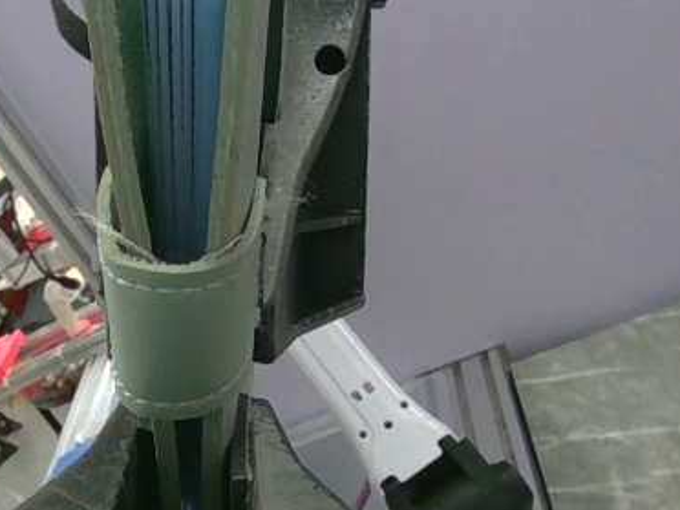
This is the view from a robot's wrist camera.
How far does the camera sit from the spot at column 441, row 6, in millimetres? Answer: ~664 mm.
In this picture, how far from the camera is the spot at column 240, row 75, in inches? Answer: ~3.4 in.
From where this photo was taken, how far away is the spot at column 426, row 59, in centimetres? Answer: ~68.4 cm.
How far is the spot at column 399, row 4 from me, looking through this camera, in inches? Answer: ~26.1 in.
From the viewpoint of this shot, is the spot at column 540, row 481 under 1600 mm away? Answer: Yes.
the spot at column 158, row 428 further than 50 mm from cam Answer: Yes.
